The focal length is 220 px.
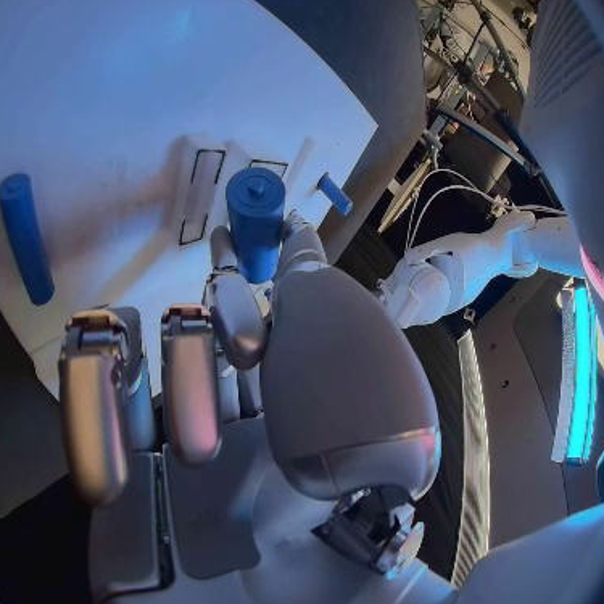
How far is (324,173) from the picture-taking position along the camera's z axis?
0.757 ft

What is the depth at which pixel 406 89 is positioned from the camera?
0.839 feet

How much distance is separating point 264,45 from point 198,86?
0.04 meters

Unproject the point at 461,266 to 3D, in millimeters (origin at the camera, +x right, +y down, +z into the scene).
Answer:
(281, -45, 325)

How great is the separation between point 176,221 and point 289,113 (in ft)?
0.33

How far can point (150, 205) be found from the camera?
0.313 feet

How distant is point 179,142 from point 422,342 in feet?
7.34

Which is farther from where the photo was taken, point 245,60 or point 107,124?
point 245,60

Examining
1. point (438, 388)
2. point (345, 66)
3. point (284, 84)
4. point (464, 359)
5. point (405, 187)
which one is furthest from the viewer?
point (464, 359)

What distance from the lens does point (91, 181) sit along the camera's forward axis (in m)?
0.06

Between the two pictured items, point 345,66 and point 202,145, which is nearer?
point 202,145

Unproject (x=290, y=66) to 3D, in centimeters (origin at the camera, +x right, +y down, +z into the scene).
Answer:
(-0.3, -11.8, 10.5)

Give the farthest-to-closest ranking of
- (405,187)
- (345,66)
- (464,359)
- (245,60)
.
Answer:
(464,359) → (405,187) → (345,66) → (245,60)

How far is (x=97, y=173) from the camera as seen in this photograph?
0.06 meters

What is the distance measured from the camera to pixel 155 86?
5.9 cm

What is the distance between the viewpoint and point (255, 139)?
126mm

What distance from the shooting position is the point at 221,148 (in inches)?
3.89

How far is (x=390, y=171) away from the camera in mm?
527

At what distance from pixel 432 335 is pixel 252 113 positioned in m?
2.55

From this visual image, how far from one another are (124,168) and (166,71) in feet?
0.13

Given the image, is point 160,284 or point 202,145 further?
point 160,284

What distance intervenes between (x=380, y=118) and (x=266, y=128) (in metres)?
0.23

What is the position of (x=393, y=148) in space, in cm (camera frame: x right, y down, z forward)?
(21.1, -26.5, 41.4)
